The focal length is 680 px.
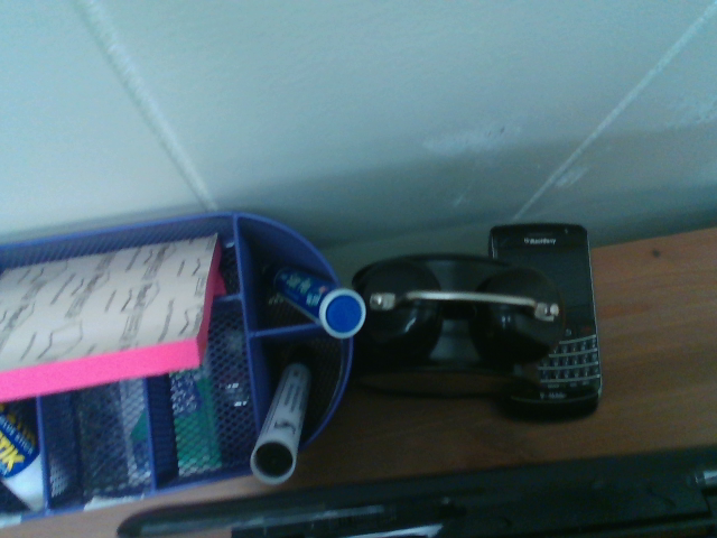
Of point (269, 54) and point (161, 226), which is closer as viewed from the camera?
point (269, 54)

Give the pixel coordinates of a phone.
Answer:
(566,336)

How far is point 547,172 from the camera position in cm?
35.3

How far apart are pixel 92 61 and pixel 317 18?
6.7 centimetres

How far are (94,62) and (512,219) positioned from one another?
0.283 meters

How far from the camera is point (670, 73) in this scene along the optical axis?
273 mm

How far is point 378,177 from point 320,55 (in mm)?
106

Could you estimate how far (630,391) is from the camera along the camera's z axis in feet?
1.260

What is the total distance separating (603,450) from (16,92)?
33.1 centimetres

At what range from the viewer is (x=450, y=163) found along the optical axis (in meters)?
0.318

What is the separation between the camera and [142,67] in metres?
0.206

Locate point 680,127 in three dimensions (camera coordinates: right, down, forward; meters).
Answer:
(0.154, -0.065, 0.330)

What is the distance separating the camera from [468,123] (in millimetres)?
281

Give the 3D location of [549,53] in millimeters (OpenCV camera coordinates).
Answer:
(67, -74, 241)

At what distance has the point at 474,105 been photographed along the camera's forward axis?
10.52 inches

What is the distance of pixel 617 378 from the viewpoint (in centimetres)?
38.5

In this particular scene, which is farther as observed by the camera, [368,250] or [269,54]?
[368,250]

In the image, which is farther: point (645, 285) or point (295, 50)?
point (645, 285)
